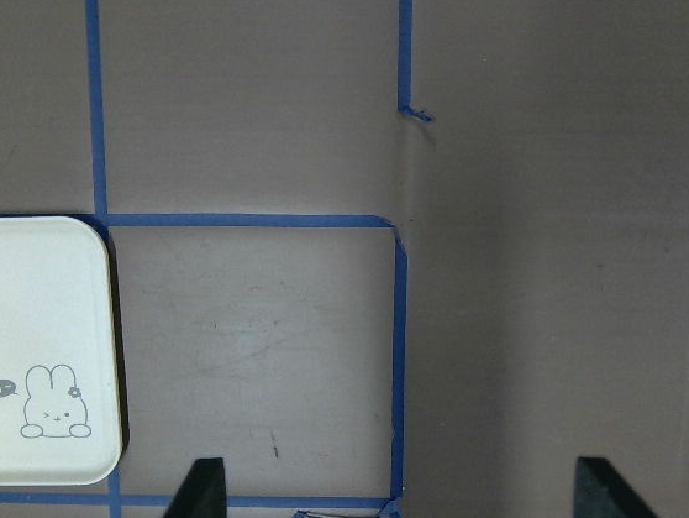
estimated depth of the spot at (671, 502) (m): 0.477
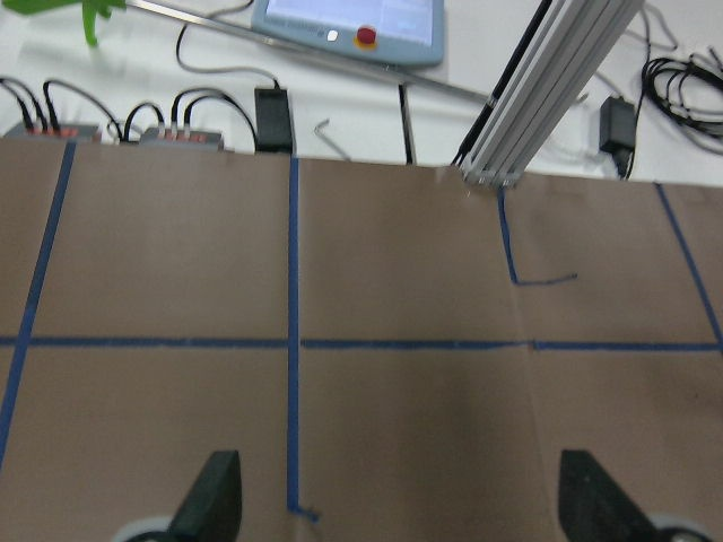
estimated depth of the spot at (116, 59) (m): 0.720
